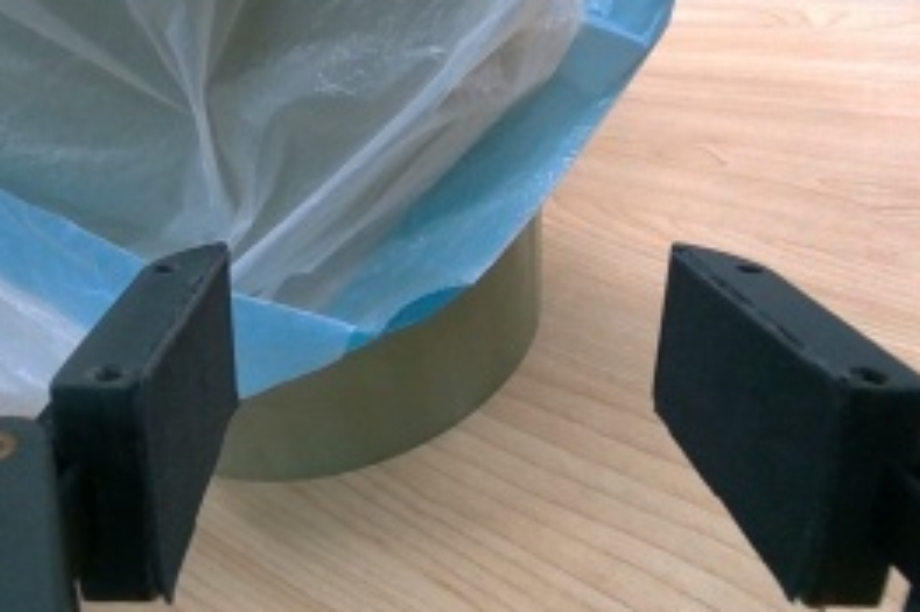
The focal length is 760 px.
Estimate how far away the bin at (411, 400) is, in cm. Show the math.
Physical size ≈ 11.3 cm
Edges: (244, 478), (540, 292)
Size in the image = √((540 - 244)² + (478 - 292)²) = 350 px
Depth = focal length · physical size / size in the image = 760 · 11.3 / 350 = 24.5 cm
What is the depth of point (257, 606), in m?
0.20
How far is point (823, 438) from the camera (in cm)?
7.2
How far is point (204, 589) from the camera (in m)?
0.21
